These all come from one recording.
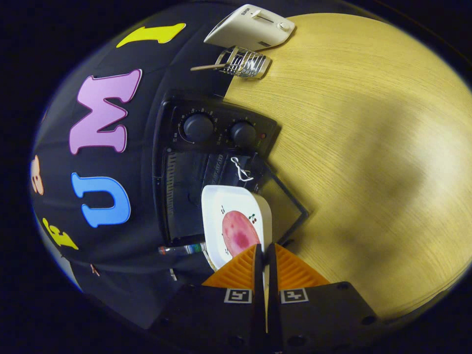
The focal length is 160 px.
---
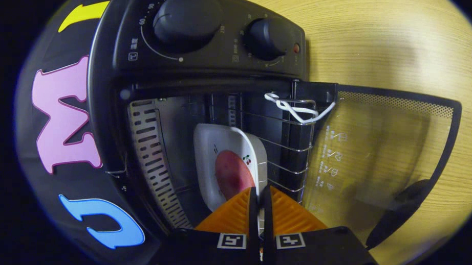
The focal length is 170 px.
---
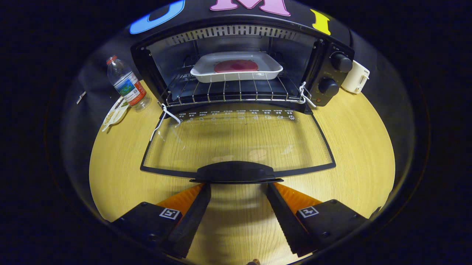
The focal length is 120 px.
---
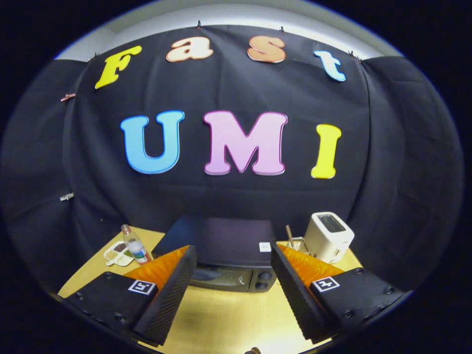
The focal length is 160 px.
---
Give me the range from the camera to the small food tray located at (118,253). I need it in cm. approximately 43.6 centimeters
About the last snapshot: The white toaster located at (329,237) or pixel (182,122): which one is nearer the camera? the white toaster located at (329,237)
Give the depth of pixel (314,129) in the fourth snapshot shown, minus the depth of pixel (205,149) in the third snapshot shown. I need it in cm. 52.2 centimeters
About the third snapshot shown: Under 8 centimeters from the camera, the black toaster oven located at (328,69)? no
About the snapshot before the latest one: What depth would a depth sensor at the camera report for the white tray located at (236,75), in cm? approximately 16.1 centimeters
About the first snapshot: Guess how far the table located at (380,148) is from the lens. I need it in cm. approximately 12.9 centimeters
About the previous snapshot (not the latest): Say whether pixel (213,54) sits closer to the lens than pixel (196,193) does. no
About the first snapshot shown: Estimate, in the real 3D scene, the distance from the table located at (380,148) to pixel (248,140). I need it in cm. approximately 18.4 centimeters
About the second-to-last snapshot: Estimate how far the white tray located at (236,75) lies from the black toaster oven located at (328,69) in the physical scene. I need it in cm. approximately 15.4 centimeters
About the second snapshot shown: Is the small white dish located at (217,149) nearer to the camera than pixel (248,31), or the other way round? pixel (248,31)
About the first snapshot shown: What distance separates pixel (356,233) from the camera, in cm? approximately 16.0 centimeters
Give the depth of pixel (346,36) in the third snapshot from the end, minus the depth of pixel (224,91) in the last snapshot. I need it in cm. -52.1 centimeters
